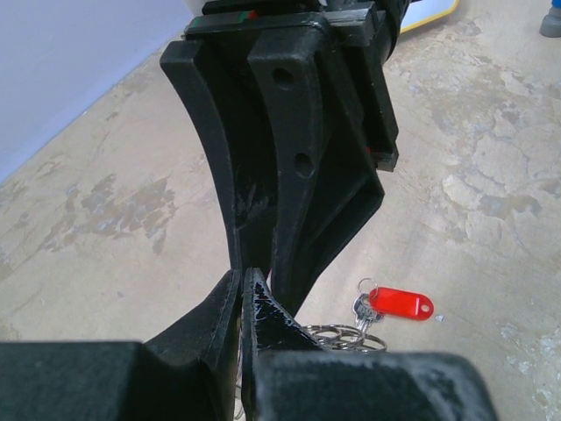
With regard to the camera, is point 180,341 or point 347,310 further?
point 347,310

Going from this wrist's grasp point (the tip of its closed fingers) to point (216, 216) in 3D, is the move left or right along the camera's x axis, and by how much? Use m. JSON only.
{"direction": "left", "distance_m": 0.056}

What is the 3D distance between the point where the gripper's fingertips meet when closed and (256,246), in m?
0.03

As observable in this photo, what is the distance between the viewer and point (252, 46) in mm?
130

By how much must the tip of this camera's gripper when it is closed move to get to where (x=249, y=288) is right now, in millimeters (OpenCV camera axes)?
(4, -2, -30)

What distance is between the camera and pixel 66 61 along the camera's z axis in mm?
615

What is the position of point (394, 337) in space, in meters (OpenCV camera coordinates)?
(0.086, 0.096, 0.288)

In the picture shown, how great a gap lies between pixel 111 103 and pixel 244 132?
1.798 feet

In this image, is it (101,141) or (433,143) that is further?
(101,141)

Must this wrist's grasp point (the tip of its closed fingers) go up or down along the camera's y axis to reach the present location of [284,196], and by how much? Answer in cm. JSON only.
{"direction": "up", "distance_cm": 3.2}

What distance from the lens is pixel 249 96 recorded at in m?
0.16

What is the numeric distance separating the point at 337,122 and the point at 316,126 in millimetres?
16

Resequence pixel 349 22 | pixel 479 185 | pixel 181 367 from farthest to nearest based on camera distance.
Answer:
pixel 479 185 > pixel 349 22 > pixel 181 367

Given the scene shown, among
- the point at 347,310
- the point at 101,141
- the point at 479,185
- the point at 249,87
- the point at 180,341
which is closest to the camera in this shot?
the point at 180,341

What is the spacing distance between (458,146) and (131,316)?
1.209 ft

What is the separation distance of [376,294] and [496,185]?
0.16 meters

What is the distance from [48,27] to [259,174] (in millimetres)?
603

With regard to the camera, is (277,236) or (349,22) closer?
(349,22)

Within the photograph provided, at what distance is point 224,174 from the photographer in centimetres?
16.2

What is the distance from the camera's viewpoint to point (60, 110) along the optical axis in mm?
625

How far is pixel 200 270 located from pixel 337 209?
0.23 metres

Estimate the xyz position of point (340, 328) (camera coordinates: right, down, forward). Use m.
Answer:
(0.047, 0.093, 0.299)

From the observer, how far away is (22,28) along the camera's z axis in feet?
1.79

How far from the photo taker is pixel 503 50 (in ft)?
1.59

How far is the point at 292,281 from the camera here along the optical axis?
0.527 feet

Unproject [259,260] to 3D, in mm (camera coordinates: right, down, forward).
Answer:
(-11, 24, 184)

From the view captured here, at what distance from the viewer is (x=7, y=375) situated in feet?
0.10
